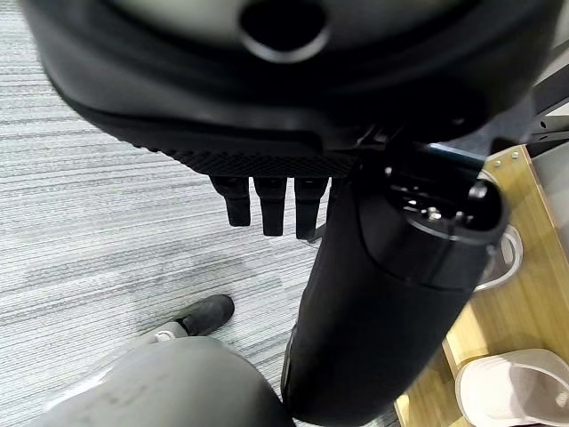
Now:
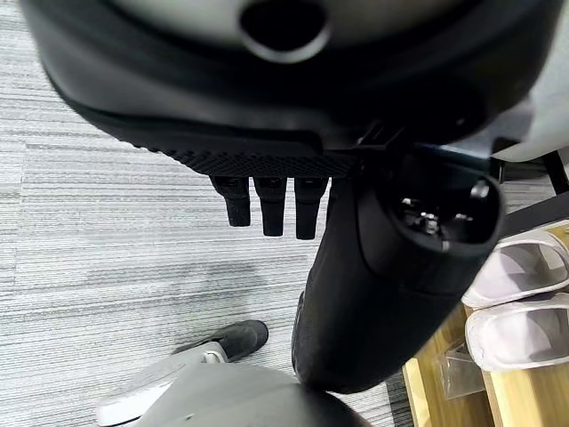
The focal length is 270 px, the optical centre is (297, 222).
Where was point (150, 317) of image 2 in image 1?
[106, 308]
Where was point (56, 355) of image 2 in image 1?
[13, 362]
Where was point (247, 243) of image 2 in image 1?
[199, 219]
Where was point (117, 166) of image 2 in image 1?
[35, 154]
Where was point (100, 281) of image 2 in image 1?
[41, 281]
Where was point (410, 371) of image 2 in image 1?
hidden
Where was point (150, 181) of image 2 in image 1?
[77, 166]
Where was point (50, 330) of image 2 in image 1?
out of view
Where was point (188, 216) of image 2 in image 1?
[128, 199]
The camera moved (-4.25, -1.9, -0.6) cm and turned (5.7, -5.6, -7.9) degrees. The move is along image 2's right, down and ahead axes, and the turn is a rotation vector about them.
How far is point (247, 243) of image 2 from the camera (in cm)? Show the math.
In image 1: (199, 219)
Lens distortion: small
Corrected for the turn = (199, 219) rotated by (-5.7, 5.6, 7.9) degrees = (227, 234)
Parallax in x = 227 - 247 = -20 px
Pixels from centre = 227 - 297 = -70 px
Depth = (focal length * move right - pixels from centre * move ahead) / parallax = (270 * (-4.25) - (-70) * (-0.6)) / (-20) = (-1147.5 - 42) / (-20) = -1189.5 / (-20) = 59.5 cm
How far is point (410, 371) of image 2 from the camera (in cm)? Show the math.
In image 1: hidden, so can't triangulate
Depth: about 55.4 cm
